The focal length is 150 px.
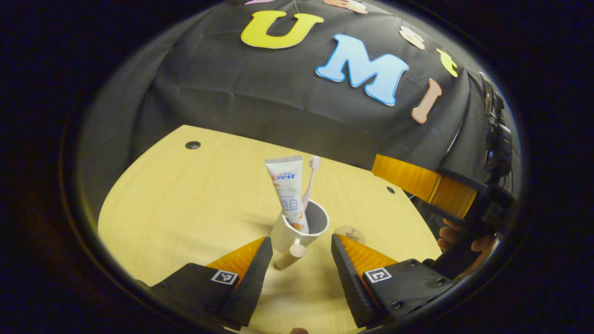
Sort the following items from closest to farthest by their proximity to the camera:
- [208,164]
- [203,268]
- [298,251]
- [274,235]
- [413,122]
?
[203,268]
[298,251]
[274,235]
[208,164]
[413,122]

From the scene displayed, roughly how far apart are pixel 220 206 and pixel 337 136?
1.831 ft

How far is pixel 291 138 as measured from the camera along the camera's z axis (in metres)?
0.64

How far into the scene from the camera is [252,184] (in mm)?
384

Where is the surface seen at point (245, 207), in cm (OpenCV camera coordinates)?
(-11.8, 9.2, 30.7)

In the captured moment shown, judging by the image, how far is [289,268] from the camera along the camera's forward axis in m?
0.22

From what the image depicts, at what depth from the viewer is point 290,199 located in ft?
0.60

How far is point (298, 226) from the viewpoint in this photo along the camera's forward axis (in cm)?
20.9

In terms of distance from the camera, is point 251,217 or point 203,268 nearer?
point 203,268

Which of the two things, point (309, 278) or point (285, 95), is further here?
point (285, 95)

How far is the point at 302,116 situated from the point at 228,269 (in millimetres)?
610

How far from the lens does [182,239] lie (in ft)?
0.59

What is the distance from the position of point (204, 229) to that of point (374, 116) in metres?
0.75

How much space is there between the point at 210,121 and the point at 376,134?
79.2 centimetres

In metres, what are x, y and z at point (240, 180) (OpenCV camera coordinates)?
(-0.159, 0.029, 0.382)

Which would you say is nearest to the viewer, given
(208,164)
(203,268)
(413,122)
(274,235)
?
(203,268)

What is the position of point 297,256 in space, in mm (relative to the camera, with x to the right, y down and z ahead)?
(-2, 117, 153)

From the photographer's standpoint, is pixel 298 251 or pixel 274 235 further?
pixel 274 235

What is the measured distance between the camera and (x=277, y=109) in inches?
21.91

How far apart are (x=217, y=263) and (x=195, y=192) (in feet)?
0.90

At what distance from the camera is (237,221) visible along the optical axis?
0.27 m

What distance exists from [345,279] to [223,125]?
28.11 inches

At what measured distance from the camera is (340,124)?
599 millimetres
